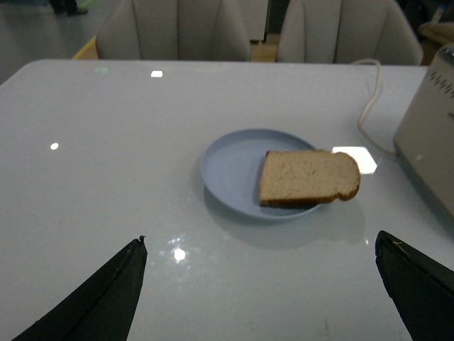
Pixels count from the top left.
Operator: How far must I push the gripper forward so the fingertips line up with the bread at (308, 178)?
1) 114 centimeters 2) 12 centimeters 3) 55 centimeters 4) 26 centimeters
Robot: 4) 26 centimeters
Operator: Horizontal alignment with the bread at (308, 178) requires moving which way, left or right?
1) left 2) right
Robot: 2) right
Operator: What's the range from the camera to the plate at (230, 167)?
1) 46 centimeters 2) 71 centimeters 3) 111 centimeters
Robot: 1) 46 centimeters
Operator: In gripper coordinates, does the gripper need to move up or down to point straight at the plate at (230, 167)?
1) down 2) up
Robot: 1) down
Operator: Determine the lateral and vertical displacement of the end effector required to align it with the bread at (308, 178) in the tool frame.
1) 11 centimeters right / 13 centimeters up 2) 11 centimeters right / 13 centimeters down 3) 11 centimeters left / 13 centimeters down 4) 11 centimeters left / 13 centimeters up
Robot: 2) 11 centimeters right / 13 centimeters down
